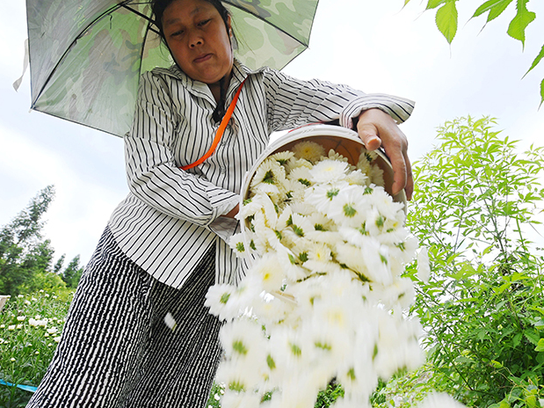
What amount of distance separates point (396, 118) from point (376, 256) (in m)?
0.56

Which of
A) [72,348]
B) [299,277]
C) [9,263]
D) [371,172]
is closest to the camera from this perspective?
[299,277]

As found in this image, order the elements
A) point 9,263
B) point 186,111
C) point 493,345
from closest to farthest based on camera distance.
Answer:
1. point 186,111
2. point 493,345
3. point 9,263

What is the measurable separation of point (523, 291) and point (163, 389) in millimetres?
1359

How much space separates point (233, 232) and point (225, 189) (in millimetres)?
136

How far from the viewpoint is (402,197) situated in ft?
2.81

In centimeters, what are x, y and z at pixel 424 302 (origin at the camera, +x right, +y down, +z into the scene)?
(68, 44, 169)

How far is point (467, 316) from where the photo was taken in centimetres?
156

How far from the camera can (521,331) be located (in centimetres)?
139

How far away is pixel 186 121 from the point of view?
3.96ft

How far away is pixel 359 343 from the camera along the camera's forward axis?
1.68 feet

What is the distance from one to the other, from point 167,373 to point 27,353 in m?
3.40

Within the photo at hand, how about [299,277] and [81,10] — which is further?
[81,10]

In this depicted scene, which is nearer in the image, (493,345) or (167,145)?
(167,145)

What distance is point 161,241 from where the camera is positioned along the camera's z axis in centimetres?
113

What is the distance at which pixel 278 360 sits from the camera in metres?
0.55

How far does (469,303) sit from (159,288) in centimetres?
126

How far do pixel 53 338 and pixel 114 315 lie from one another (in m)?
3.61

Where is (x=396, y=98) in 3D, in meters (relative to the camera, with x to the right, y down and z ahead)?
(0.34, -0.28, 1.02)

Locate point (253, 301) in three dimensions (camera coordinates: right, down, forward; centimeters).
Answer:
(-3, 16, 64)

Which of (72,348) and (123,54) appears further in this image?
(123,54)

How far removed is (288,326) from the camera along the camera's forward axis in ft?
2.03

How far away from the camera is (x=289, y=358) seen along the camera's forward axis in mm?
535
